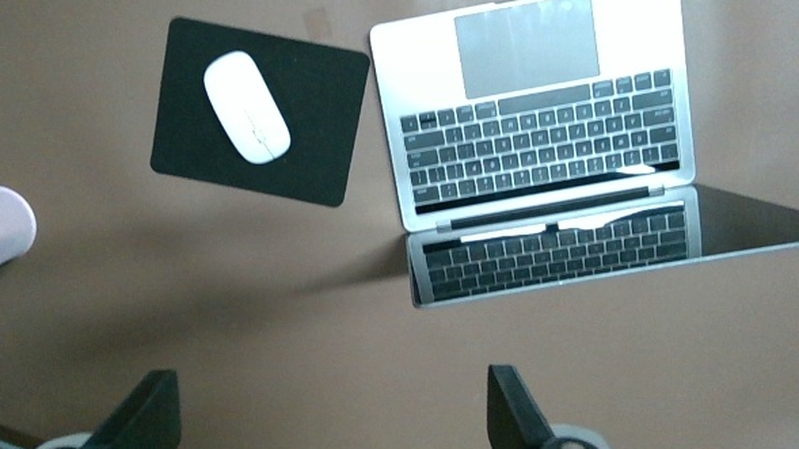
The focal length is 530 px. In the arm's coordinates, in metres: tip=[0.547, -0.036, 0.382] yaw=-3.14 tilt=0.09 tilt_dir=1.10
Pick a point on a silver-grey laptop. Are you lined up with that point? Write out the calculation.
Silver-grey laptop: pixel (535, 107)
Going straight down, the gripper lands at: (374, 178)
Error right in the picture: about 0.161 m
Error up in the picture: about 0.071 m
Picture right, in the arm's axes = (cos(yaw), sin(yaw)) = (cos(-3.14), sin(-3.14)) = (-1.000, -0.002)
Picture up, in the arm's axes = (-sin(yaw), cos(yaw)) = (0.002, -1.000)
Move = error right * picture right + error up * picture up = 0.161 * (-1.000, -0.002) + 0.071 * (0.002, -1.000) = (-0.161, -0.071) m
Target = tip + move = (0.547, -0.036) + (-0.161, -0.071) = (0.386, -0.107) m
Distance to move = sqrt((-0.161)^2 + (-0.071)^2) = 0.176 m
Lined up (within 0.02 m)? 0.176 >= 0.02, so no
